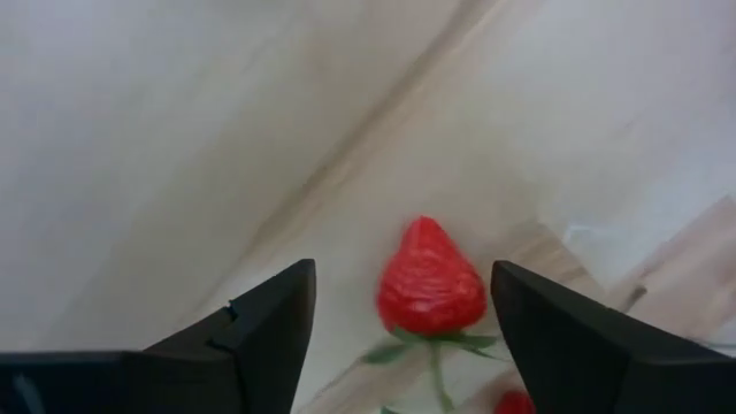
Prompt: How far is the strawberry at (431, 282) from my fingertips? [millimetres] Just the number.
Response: 12

